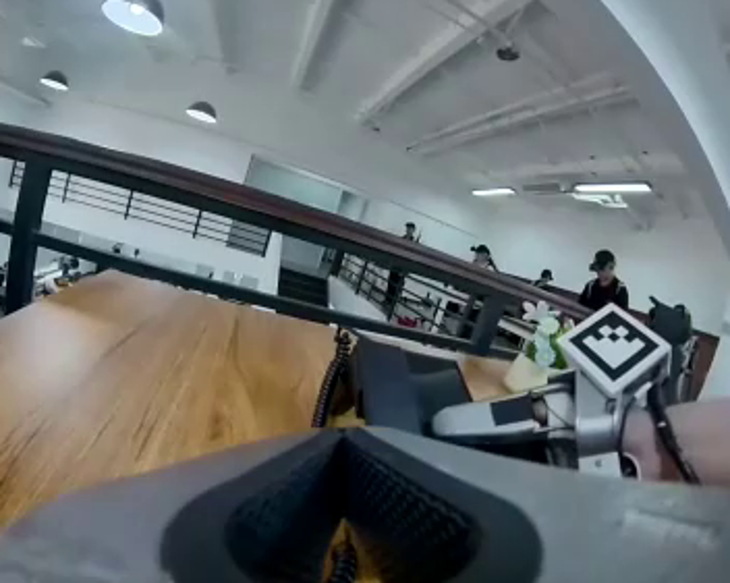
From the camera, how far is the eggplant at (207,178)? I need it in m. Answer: no eggplant visible
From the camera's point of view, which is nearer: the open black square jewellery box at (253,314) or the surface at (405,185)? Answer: not in view
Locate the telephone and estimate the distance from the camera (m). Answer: (403,384), 0.27 m
